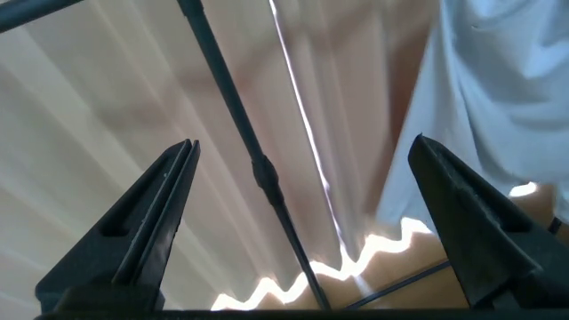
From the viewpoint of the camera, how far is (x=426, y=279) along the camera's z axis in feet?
3.342

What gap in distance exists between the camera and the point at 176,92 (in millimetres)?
562

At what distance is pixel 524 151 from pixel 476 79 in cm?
13.8

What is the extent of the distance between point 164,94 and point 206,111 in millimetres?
86

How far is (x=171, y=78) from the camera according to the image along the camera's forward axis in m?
0.545

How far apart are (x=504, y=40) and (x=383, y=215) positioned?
0.592m

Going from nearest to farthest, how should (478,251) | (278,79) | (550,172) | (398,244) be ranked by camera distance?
(478,251), (550,172), (278,79), (398,244)

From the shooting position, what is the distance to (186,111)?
1.936 feet

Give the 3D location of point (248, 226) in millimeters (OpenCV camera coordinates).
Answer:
(-85, 188, 841)

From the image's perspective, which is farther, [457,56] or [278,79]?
[278,79]

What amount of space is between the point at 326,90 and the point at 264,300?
87.7 centimetres

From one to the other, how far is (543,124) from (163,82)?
0.628 meters

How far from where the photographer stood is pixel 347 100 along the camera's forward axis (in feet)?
2.271

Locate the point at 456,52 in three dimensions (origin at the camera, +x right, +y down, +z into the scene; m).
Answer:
(0.271, -0.165, 0.431)

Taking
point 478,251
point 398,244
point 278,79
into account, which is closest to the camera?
point 478,251

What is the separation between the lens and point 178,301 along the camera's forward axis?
107.5 centimetres

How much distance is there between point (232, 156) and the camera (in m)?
0.691

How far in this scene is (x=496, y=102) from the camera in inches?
17.38

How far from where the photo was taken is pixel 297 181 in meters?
0.819

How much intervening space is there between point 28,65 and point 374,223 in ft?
3.308

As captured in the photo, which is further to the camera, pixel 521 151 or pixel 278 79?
pixel 278 79

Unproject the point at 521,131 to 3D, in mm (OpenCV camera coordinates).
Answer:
(375, -46, 436)

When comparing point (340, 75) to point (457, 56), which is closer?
point (457, 56)
